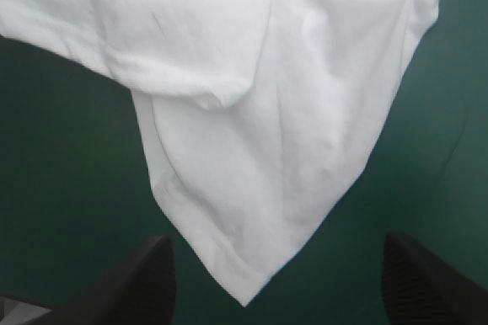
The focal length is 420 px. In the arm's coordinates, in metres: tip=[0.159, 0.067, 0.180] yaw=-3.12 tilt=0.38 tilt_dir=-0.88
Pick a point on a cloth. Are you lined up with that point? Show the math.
Cloth: at (263, 77)
Where the gripper would land: (316, 202)
Error right in the picture ≈ -0.031 m
Error up in the picture ≈ 0.067 m
Picture right, in the arm's axes = (cos(yaw), sin(yaw)) = (cos(-3.12), sin(-3.12)) = (-1.000, -0.022)
Picture up, in the arm's axes = (-sin(yaw), cos(yaw)) = (0.022, -1.000)
Move = error right * picture right + error up * picture up = -0.031 * (-1.000, -0.022) + 0.067 * (0.022, -1.000) = (0.032, -0.066) m
Target = tip + move = (0.159, 0.067) + (0.032, -0.066) = (0.191, 0.001) m
Length of the move = sqrt(0.032^2 + (-0.066)^2) = 0.073 m
Lined up (within 0.02 m)? 0.073 >= 0.02, so no
